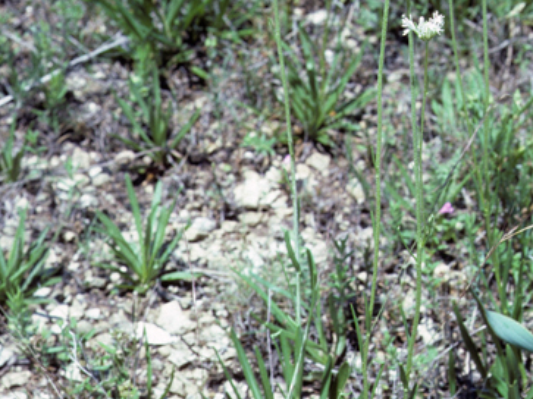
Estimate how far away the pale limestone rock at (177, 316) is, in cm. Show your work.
Endpoints: (160, 305), (186, 332)
Physical size ≈ 12.2 cm
Apparent size = √((186 − 160)² + (332 − 305)²) = 37 px
Focal length ≈ 810 px
Depth = focal length × physical size ÷ apparent size = 810 × 12.2 ÷ 37 = 267.1 cm
